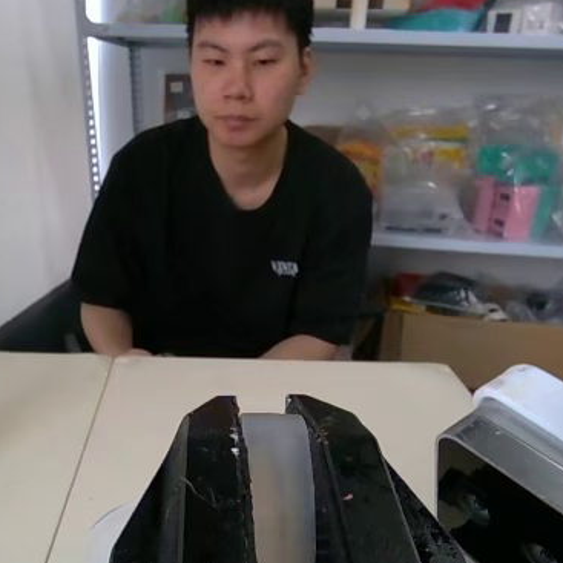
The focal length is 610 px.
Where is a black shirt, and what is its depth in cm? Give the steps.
Location: (214, 279)
Edge pixels: (85, 232), (369, 245)
Span in pixels = √((369 - 85)² + (245 - 232)²) = 284 px
Actual span ≈ 45.6 cm
Distance from the camera = focal length · actual span / span in pixels = 610 · 45.6 / 284 = 97.9 cm
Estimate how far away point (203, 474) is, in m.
0.074
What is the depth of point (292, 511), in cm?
8.0
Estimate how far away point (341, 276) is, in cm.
96.8
